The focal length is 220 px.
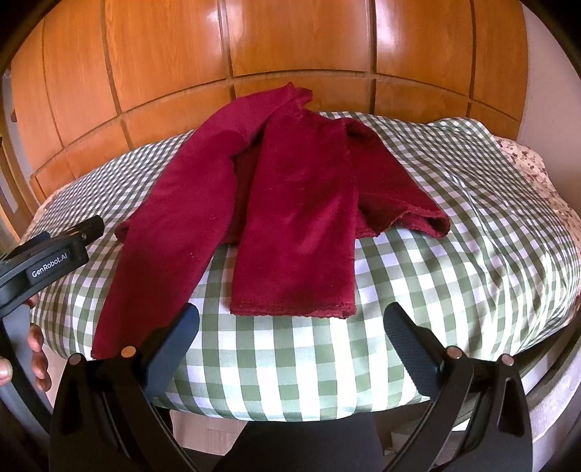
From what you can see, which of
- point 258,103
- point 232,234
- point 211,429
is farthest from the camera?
point 211,429

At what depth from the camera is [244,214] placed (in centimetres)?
24.2

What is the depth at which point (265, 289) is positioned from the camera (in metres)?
0.166

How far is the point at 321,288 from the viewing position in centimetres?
16.9

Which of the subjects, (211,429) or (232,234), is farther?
(211,429)

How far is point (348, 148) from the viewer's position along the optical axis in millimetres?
347

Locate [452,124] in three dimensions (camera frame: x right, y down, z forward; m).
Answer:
(0.509, -0.378, 0.493)

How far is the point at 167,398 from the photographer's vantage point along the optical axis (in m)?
0.141

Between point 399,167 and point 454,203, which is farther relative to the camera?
point 399,167

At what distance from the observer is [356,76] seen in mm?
493

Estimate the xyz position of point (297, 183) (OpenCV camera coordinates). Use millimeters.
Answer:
(7, -69, 249)

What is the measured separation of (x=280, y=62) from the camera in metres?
0.465

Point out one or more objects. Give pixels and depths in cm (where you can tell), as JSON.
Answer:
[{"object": "floral sheet", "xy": [534, 163]}, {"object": "garment", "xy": [291, 203], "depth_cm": 22.4}]

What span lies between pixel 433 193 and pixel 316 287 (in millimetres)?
249

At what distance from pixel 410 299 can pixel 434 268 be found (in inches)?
1.80

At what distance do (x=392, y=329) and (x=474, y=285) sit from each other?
152 mm

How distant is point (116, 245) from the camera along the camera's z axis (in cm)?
26.7

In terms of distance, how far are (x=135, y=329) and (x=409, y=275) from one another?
25.5cm
